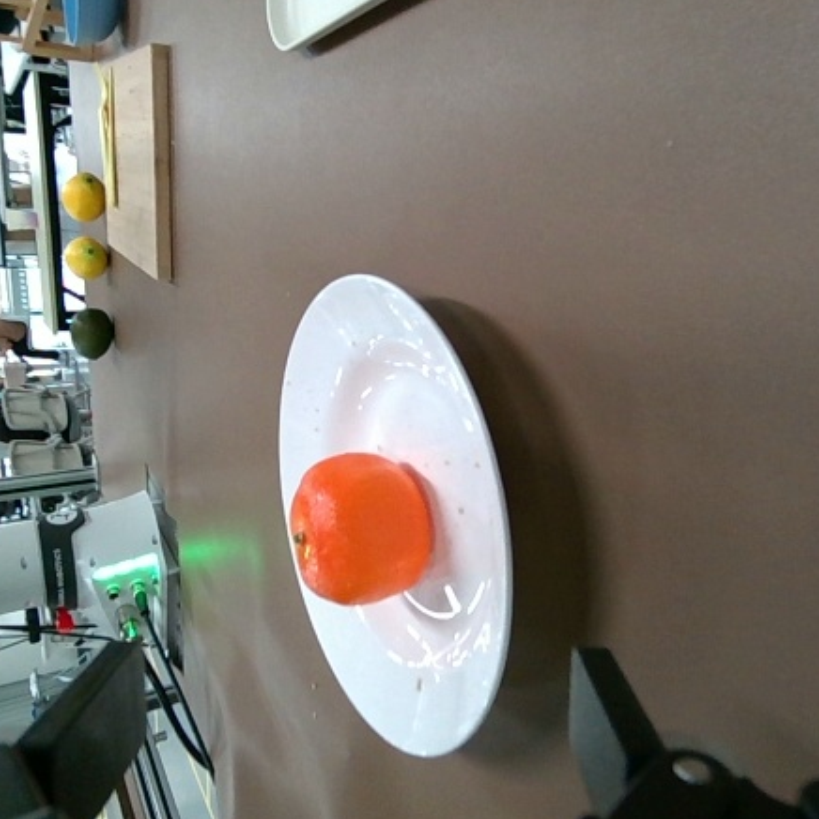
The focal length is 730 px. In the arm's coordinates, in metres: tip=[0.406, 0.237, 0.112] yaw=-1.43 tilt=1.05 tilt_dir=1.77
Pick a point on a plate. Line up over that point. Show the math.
Plate: at (376, 384)
Where the gripper would land: (708, 554)
Gap right in the picture ≈ -0.199 m
Gap up in the picture ≈ 0.030 m
Picture right, in the arm's axes = (cos(yaw), sin(yaw)) = (cos(-1.43), sin(-1.43)) = (0.140, -0.990)
Picture up, in the arm's axes = (-sin(yaw), cos(yaw)) = (0.990, 0.140)
Move = gap right × picture right + gap up × picture up = -0.199 × (0.140, -0.990) + 0.030 × (0.990, 0.140) = (0.002, 0.201) m
Target = tip + move = (0.406, 0.237) + (0.002, 0.201) = (0.408, 0.438) m
Length of the move = √(0.002² + 0.201²) = 0.201 m
Already lined up (within 0.02 m)? 0.201 ≥ 0.02, so no
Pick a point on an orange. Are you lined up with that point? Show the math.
Orange: at (359, 506)
Where the gripper would land: (708, 554)
Gap right in the picture ≈ -0.152 m
Gap up in the picture ≈ -0.018 m (measured parallel to the ground, though from here the point appears above the landing spot)
Picture right, in the arm's axes = (cos(yaw), sin(yaw)) = (cos(-1.43), sin(-1.43)) = (0.140, -0.990)
Picture up, in the arm's axes = (-sin(yaw), cos(yaw)) = (0.990, 0.140)
Move = gap right × picture right + gap up × picture up = -0.152 × (0.140, -0.990) + (-0.018) × (0.990, 0.140) = (-0.039, 0.148) m
Target = tip + move = (0.406, 0.237) + (-0.039, 0.148) = (0.367, 0.385) m
Length of the move = √((-0.039)² + 0.148²) = 0.153 m
Lined up (within 0.02 m)? 0.153 ≥ 0.02, so no
